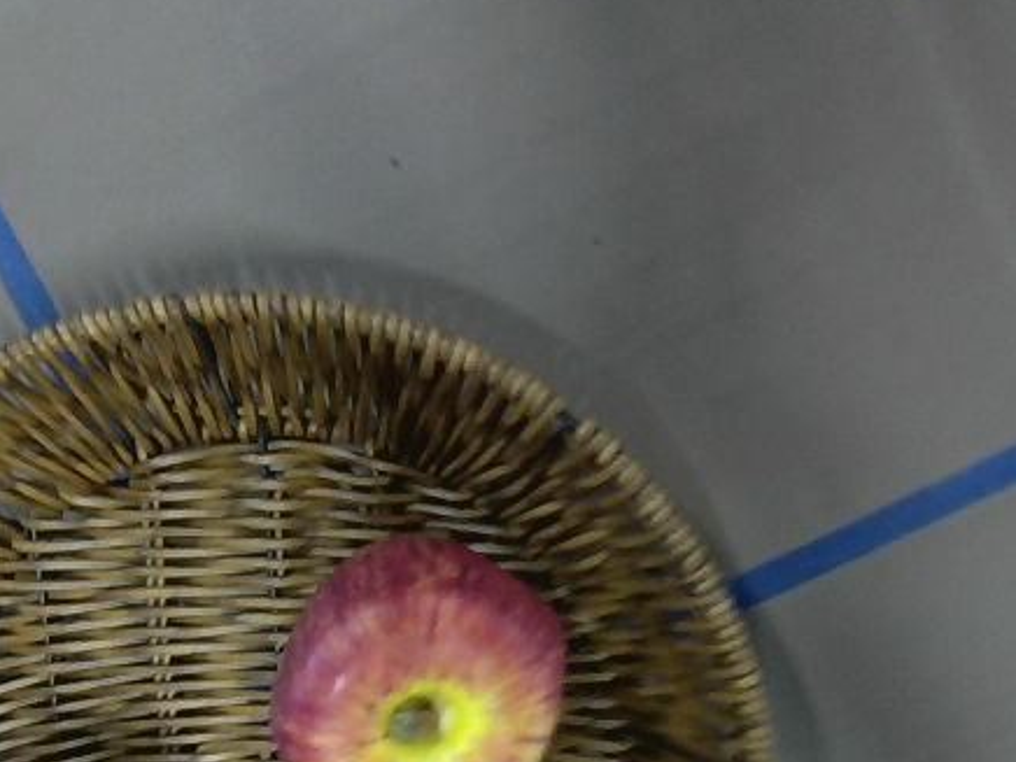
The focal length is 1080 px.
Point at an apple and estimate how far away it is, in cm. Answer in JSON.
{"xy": [422, 660], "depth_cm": 21.9}
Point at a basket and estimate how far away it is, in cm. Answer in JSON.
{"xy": [50, 590], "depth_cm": 27.7}
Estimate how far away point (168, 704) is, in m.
0.282
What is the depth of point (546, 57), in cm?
26.0
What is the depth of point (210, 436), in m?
0.270
